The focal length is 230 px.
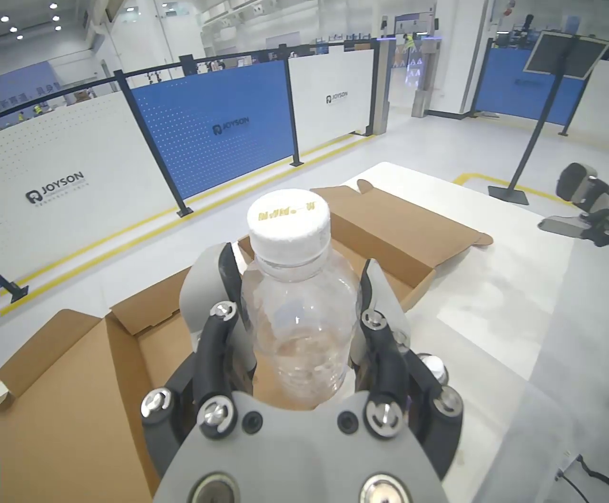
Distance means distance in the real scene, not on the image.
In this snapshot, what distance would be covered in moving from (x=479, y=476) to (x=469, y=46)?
192.12 inches

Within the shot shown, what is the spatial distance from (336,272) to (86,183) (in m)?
2.38

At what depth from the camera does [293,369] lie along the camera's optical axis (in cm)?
12.2

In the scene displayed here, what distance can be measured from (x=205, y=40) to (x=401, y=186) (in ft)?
10.77

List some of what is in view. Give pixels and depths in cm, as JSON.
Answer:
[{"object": "box floor", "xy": [166, 342], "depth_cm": 39.2}, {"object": "bottle", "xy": [296, 309], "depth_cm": 10.1}]

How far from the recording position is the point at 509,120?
11.381ft

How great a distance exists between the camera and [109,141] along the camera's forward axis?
164.9 centimetres

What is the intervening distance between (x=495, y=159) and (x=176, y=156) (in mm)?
3437

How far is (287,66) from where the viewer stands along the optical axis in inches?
86.56

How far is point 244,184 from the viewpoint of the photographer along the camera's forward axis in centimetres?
256.3

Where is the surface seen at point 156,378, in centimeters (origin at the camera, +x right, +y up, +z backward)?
(-22.8, -18.4, -34.9)

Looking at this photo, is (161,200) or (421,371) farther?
(161,200)

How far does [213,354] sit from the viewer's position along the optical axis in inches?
3.09

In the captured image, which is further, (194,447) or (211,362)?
(211,362)

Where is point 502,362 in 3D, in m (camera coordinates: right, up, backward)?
(0.310, -0.154, -0.330)

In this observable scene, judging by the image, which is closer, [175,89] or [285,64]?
[175,89]

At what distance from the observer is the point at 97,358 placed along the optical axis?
12.48 inches

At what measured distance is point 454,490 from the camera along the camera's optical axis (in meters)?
0.23
